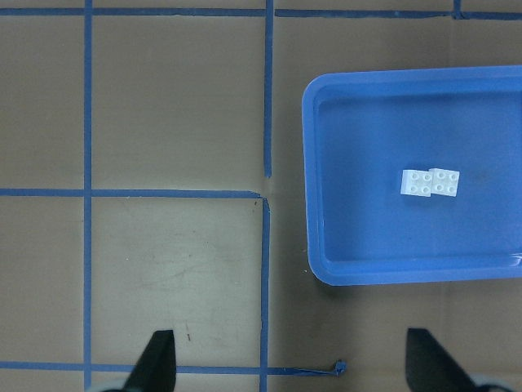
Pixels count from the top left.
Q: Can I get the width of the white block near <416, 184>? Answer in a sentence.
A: The width of the white block near <416, 184> is 3.5 centimetres.
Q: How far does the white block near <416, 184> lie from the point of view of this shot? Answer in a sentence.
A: The white block near <416, 184> appears at a camera distance of 48.1 centimetres.
